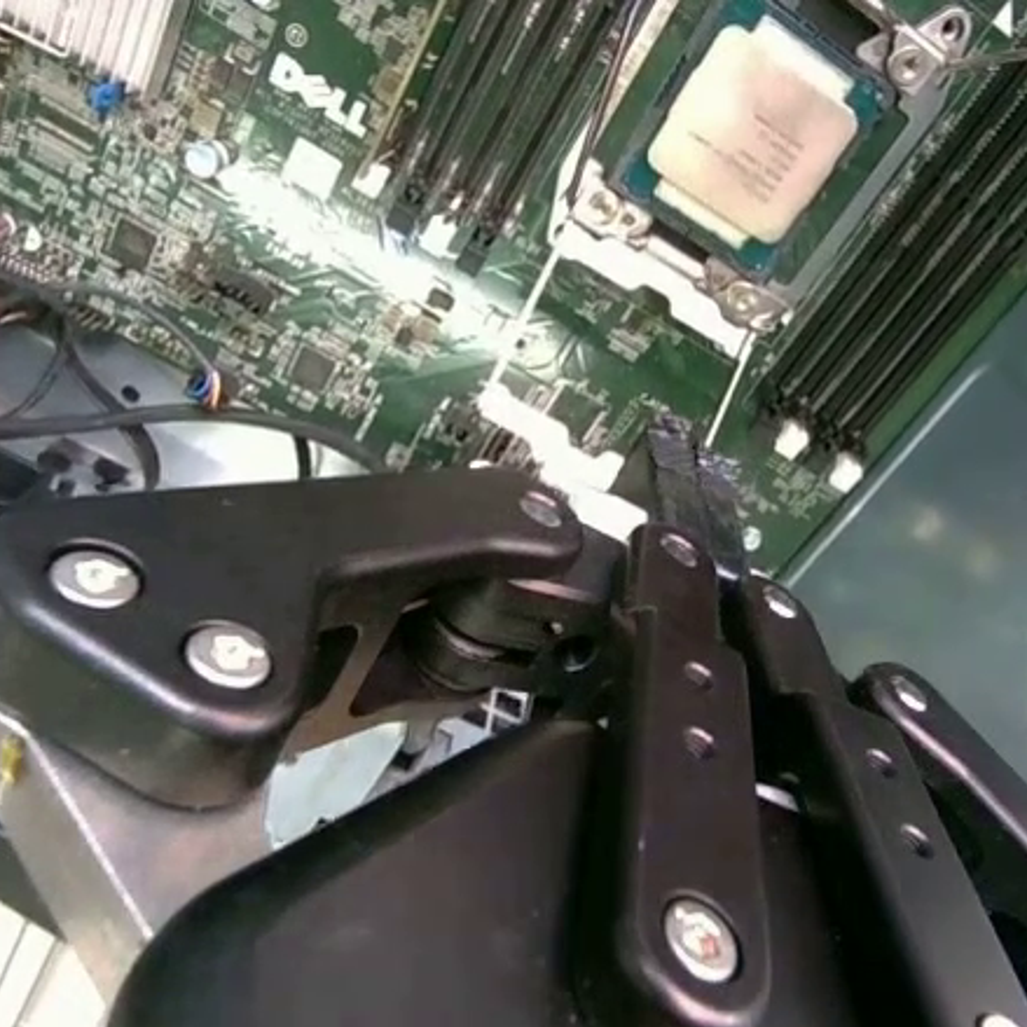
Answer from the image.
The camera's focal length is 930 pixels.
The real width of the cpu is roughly 4.3 cm.
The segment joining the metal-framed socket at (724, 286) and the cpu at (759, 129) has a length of 4.2 cm.
